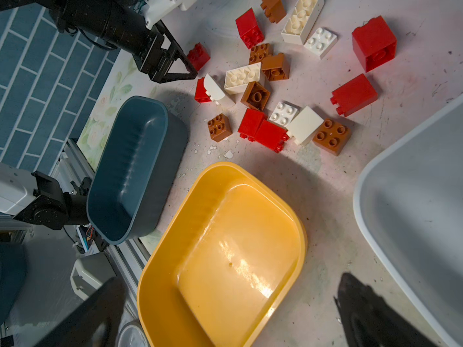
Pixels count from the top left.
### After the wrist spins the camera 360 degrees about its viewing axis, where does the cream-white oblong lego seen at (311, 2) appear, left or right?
right

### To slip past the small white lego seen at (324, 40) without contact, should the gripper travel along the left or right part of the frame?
left

